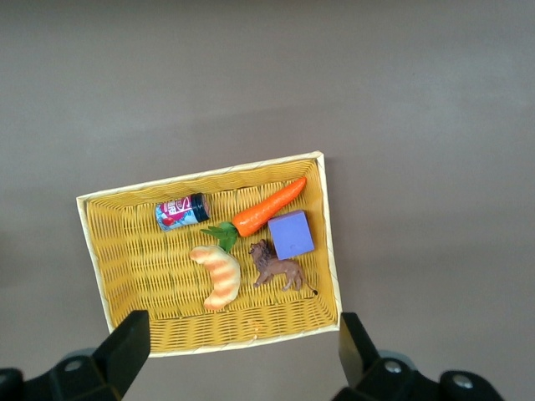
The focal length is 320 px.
How much is the width of the small can at (181, 211)?
Answer:
4.5 cm.
Give the 3D distance separating the purple block at (292, 234) and the striped croissant toy at (218, 277).
Answer:
14.5 cm.
Looking at the purple block at (292, 234), how wide is it?
Answer:
6.0 cm.
Check the length of the small can at (181, 211).
Answer:
8.3 cm.
What distance separates the carrot at (267, 208) from the camera?
Answer:
52.7 cm.
